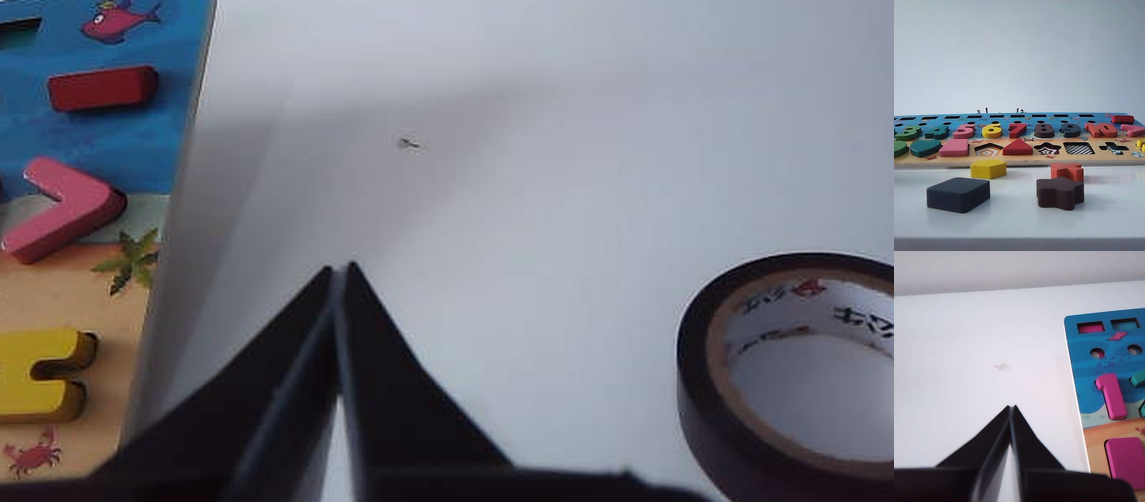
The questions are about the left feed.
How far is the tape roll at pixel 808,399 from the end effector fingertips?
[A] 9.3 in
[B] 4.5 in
B
